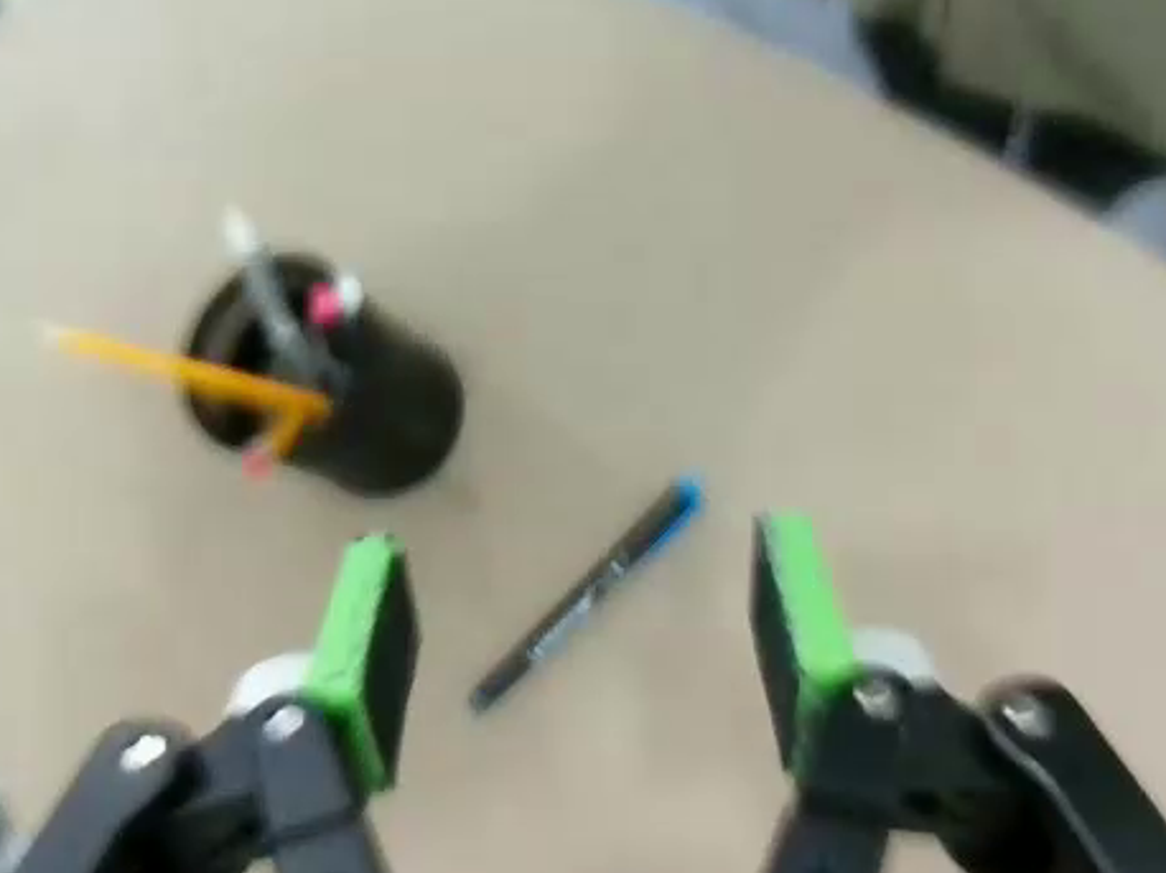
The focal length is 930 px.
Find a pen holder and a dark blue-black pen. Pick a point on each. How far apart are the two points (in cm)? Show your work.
Pen holder: pixel (352, 398), depth ≈ 32.9 cm
Dark blue-black pen: pixel (581, 594), depth ≈ 36.4 cm
Gap in the image plane ≈ 11.6 cm
Depth gap = 36.4 - 32.9 = 3.5 cm
Distance = sqrt(gap in the image plane^2 + depth gap^2) = sqrt(11.6^2 + 3.5^2) = 12.1 cm
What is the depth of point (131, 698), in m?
0.42
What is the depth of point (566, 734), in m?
0.35
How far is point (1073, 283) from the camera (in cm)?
35.2
